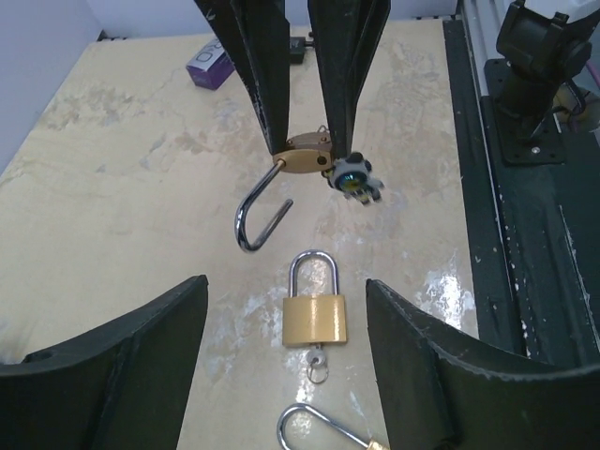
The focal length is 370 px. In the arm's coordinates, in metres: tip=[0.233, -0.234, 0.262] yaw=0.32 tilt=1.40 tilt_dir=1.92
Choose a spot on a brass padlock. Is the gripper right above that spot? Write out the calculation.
Brass padlock: at (307, 155)
Spot straight below the gripper: (342, 385)
Offset right in the image ≈ 0.009 m, ignoring height (the point only appears left of the landing spot because of the viewpoint)
Offset up in the image ≈ 0.066 m
Image right, in the arm's axes = (cos(yaw), sin(yaw)) = (cos(0.32), sin(0.32)) = (0.949, 0.315)
Image up, in the arm's axes = (-sin(yaw), cos(yaw)) = (-0.315, 0.949)
Move = offset right · image right + offset up · image up = 0.009 · (0.949, 0.315) + 0.066 · (-0.315, 0.949) = (-0.012, 0.065) m
Goal = tip + move = (0.233, -0.234) + (-0.012, 0.065) = (0.221, -0.169) m
Length of the move = √((-0.012)² + 0.065²) = 0.066 m
Lined up (within 0.02 m)? 0.066 ≥ 0.02, so no
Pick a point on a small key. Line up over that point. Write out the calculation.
Small key: at (319, 360)
Spot straight below the gripper: (342, 385)
Offset right in the image ≈ -0.021 m
Offset up in the image ≈ 0.023 m
Image right, in the arm's axes = (cos(yaw), sin(yaw)) = (cos(0.32), sin(0.32)) = (0.949, 0.315)
Image up, in the arm's axes = (-sin(yaw), cos(yaw)) = (-0.315, 0.949)
Move = offset right · image right + offset up · image up = -0.021 · (0.949, 0.315) + 0.023 · (-0.315, 0.949) = (-0.027, 0.015) m
Goal = tip + move = (0.233, -0.234) + (-0.027, 0.015) = (0.206, -0.219) m
Length of the move = √((-0.027)² + 0.015²) = 0.031 m
Lined up before moving (within 0.02 m)? 0.031 ≥ 0.02, so no
